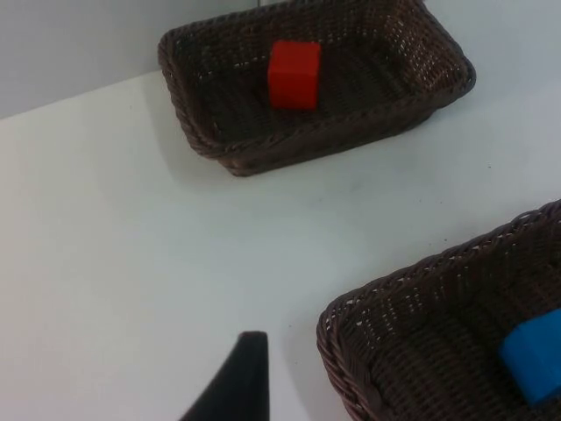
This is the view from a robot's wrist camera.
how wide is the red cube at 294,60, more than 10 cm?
No.
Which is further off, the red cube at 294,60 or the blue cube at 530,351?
The red cube.
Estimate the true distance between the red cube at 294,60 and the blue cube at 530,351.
34.4 cm.
